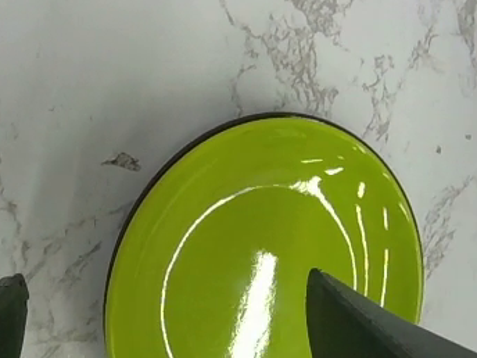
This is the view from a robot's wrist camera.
What distance along the pointing axis separates the jaws from the lime green plate at pixel (262, 299)?
0.048 m
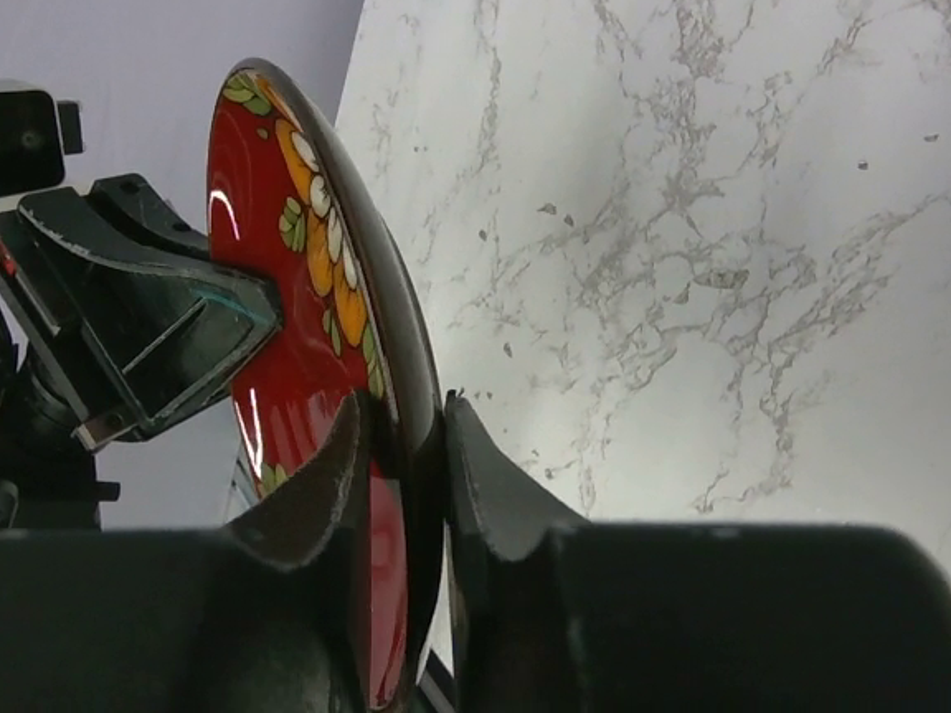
What distance along the pointing axis separates the jaws from the plate at pixel (311, 251)?
0.042 m
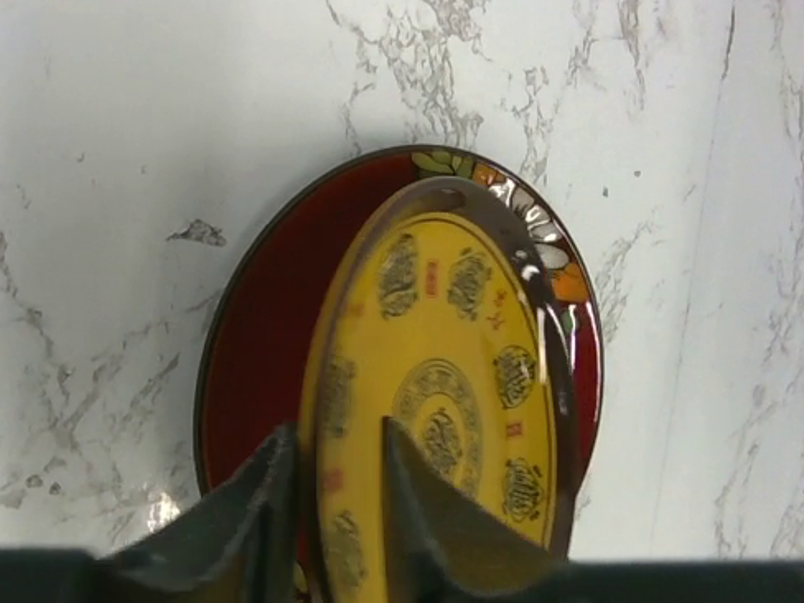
What distance along the pointing axis separates the jaws from the red plate at pixel (241, 356)?
0.025 m
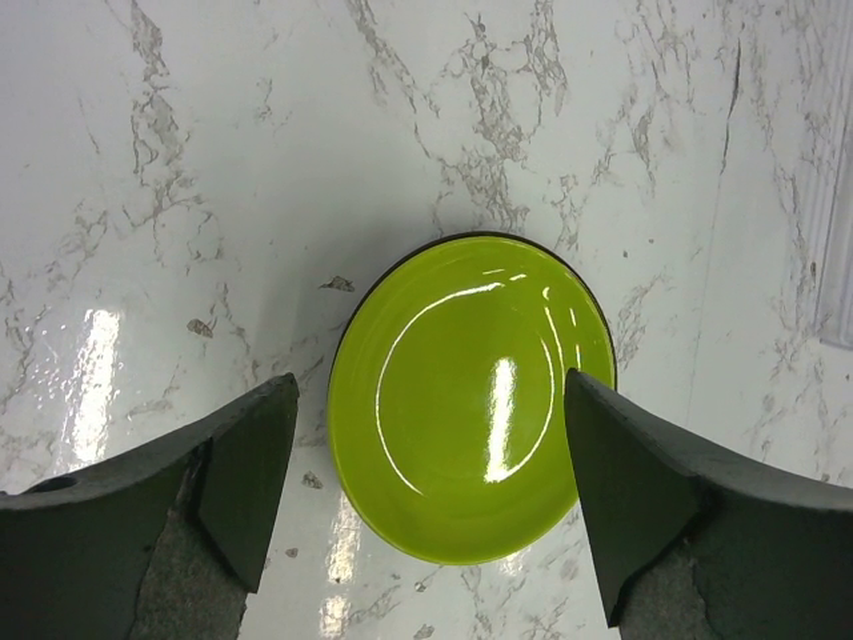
What distance along the pointing axis separates the jaws from the green plate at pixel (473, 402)?
0.056 m
